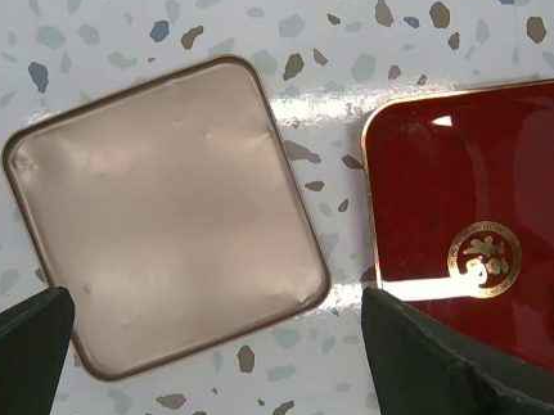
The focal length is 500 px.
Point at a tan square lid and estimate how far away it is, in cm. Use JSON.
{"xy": [158, 195], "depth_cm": 34.8}
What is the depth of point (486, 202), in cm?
35.8
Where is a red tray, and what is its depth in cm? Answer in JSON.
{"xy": [486, 179], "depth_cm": 35.7}
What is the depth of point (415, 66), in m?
0.352
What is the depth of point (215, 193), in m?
0.350
